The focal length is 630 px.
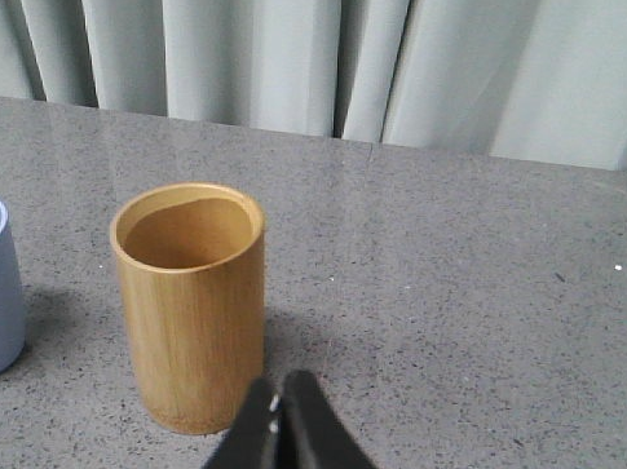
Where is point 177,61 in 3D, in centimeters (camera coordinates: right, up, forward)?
(-14.5, 18.5, 67.9)

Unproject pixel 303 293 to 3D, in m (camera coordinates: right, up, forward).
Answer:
(-0.008, -0.045, 0.485)

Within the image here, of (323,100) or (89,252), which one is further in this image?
(323,100)

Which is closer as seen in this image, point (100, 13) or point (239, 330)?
point (239, 330)

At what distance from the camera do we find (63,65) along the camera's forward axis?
0.715 m

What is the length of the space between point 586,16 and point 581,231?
20.1cm

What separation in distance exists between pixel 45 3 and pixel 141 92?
133 millimetres

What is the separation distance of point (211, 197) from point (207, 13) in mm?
360

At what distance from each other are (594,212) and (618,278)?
9.4 cm

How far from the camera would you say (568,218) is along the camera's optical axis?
587mm

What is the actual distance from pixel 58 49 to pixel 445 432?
579 mm

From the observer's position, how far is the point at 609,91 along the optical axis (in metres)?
0.631

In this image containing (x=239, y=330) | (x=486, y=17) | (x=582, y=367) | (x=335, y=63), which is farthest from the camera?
(x=335, y=63)

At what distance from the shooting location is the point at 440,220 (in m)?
0.576

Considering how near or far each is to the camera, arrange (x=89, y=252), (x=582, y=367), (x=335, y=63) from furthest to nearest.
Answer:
1. (x=335, y=63)
2. (x=89, y=252)
3. (x=582, y=367)

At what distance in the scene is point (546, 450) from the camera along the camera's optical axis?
386 mm

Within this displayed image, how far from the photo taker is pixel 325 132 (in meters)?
0.700

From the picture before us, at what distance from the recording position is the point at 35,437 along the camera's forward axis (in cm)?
36.8

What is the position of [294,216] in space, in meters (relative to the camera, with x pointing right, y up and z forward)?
(-0.017, 0.016, 0.567)

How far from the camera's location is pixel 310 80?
0.660m

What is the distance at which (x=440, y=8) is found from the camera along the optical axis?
23.53 inches

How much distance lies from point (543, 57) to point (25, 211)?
1.675 ft

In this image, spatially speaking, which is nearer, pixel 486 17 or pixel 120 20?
pixel 486 17
